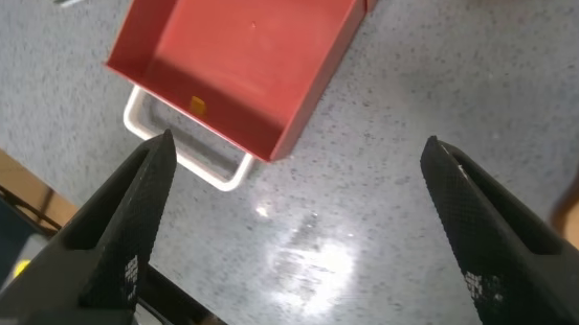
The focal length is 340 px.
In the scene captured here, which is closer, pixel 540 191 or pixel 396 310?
pixel 540 191

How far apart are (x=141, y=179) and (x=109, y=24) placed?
386mm

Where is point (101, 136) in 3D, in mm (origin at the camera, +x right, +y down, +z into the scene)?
(-231, -32, 403)

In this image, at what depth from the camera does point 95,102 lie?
1.326 feet

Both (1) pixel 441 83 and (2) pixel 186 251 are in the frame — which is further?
(2) pixel 186 251

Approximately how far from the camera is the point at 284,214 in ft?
1.15

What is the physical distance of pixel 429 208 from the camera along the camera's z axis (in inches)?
12.53

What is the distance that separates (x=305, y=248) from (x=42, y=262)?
0.29m

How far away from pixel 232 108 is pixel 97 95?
0.593 feet

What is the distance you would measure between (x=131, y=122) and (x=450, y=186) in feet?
1.08

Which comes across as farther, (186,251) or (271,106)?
(186,251)

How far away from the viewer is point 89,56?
40.4cm

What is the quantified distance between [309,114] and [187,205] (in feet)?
0.56

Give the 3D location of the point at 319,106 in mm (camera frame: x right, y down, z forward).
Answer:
(30, -56, 340)

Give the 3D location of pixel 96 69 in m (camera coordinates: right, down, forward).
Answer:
(-0.236, -0.114, 0.402)

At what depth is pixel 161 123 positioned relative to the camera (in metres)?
0.38

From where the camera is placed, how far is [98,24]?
15.73 inches

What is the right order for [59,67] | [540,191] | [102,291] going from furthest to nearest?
[59,67] > [540,191] > [102,291]

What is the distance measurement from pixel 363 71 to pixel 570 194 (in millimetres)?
200

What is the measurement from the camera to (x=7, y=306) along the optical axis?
0.199 ft

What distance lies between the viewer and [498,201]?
0.306ft

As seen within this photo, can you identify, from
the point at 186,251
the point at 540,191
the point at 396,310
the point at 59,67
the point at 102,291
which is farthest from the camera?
the point at 59,67

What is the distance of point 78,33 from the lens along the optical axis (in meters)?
0.41
